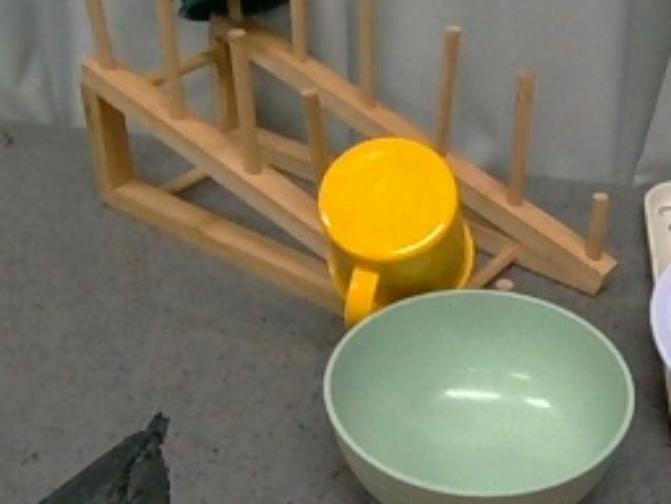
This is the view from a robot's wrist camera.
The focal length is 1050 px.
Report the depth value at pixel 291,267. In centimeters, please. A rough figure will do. It's 62 centimeters away.
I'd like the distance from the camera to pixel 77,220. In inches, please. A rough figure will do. Estimated at 28 inches.
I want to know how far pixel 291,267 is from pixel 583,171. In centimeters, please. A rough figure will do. 23 centimeters or so.
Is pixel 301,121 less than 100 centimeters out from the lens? yes
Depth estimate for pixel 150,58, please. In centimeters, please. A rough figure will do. 77 centimeters from the camera.
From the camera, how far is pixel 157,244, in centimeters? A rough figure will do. It's about 68 centimeters away.
